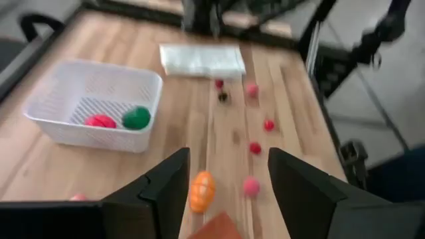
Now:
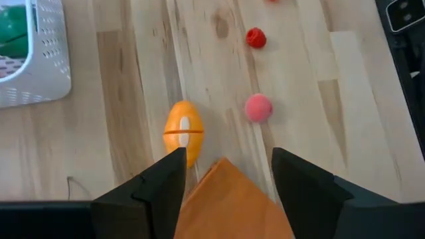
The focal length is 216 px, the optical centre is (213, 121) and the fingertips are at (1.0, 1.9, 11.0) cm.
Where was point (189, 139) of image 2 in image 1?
[205, 191]
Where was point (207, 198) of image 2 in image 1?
[208, 235]
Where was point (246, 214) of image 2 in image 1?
out of view
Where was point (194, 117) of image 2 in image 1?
[211, 180]
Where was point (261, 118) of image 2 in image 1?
[252, 193]
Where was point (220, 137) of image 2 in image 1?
[224, 201]
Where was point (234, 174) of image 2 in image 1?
[228, 224]
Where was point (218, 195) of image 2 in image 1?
[215, 236]
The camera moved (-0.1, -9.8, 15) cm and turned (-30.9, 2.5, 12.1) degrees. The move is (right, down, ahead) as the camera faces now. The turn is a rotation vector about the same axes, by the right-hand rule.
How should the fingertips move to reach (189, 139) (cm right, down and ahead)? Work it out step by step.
In image 1: (205, 191)
Lens distortion: small
Without the rotation = (205, 191) rotated by (30.9, -2.5, -12.1) degrees = (198, 73)
Shift in y = 73 - 139 = -66 px
Pixels from centre = 73 - 121 = -48 px
Depth = (focal length * move down - pixels from centre * move ahead) / shift = (216 * (-9.8) - (-48) * 15) / (-66) = (-2116.8 - (-720)) / (-66) = -1396.8 / (-66) = 21.2 cm
Right of the camera = (x - centre x) * depth / focal length = (189 - 213) * 21.2 / 216 = -2.4 cm
Down from the camera = (y - centre y) * depth / focal length = (139 - 121) * 21.2 / 216 = 1.8 cm
From the fingertips = (right, down, depth) - fingertips = (-2.4, 1.8, 21.2) - (1.0, 1.9, 11.0) = (-3.4, -0.1, 10.2) cm
Between the fingers? no
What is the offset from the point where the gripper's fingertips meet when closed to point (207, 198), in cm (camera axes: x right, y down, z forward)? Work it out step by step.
In image 1: (208, 235)
Lens distortion: small
Without the rotation = (208, 235) rotated by (30.9, -2.5, -12.1) degrees = (209, 110)
Shift in y = 110 - 198 = -88 px
Pixels from centre = 110 - 121 = -11 px
Depth = (focal length * move down - pixels from centre * move ahead) / shift = (216 * (-9.8) - (-11) * 15) / (-88) = (-2116.8 - (-165)) / (-88) = -1951.8 / (-88) = 22.2 cm
Right of the camera = (x - centre x) * depth / focal length = (207 - 213) * 22.2 / 216 = -0.6 cm
Down from the camera = (y - centre y) * depth / focal length = (198 - 121) * 22.2 / 216 = 7.9 cm
From the fingertips = (right, down, depth) - fingertips = (-0.6, 7.9, 22.2) - (1.0, 1.9, 11.0) = (-1.6, 6.0, 11.2) cm
Between the fingers? no
